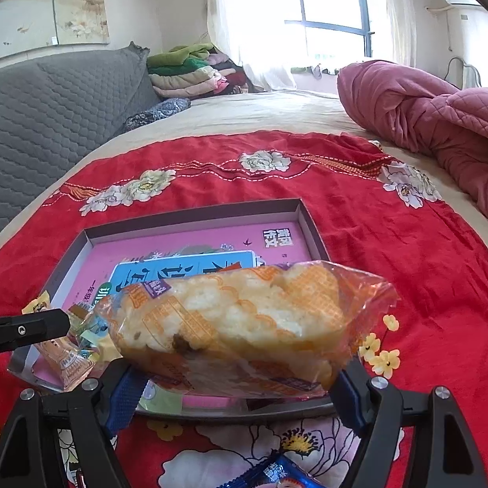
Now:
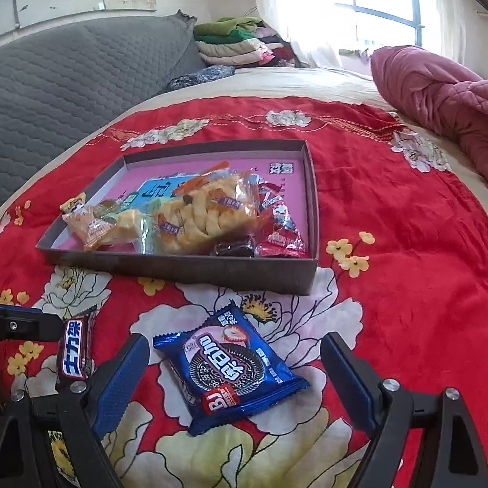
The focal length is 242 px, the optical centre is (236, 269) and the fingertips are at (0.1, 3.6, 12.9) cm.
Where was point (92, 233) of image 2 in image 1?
[70, 375]
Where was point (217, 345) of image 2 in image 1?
out of view
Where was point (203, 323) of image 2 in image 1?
[245, 473]
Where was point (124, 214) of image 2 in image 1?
[105, 343]
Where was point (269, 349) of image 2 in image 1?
out of view
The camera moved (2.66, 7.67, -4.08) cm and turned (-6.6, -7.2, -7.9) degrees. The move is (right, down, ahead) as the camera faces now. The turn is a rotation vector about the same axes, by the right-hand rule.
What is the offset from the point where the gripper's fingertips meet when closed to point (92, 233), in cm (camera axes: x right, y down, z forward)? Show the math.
Match in image 1: (70, 375)
Lens distortion: too large to triangulate
Estimated depth ≈ 18.9 cm
Right of the camera ≈ -13.0 cm
Down from the camera ≈ -3.2 cm
From the fingertips = (right, down, depth) − fingertips = (-13.0, -3.2, 18.9) − (0.1, 3.6, 12.9) = (-13.1, -6.8, 6.0) cm
Would closing now pinch that exact spot? no
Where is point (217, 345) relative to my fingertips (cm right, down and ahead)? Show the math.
Match in image 1: out of view, so can't triangulate
Estimated depth ≈ 13.9 cm
Right of the camera = (x − centre x) × depth ÷ focal length = (217 − 236) × 13.9 ÷ 242 = -1.1 cm
Down from the camera = (y − centre y) × depth ÷ focal length = (345 − 269) × 13.9 ÷ 242 = 4.4 cm
From the fingertips = (right, down, depth) − fingertips = (-1.1, 4.4, 13.9) − (0.1, 3.6, 12.9) = (-1.2, 0.8, 1.0) cm
Would closing now pinch that exact spot? maybe
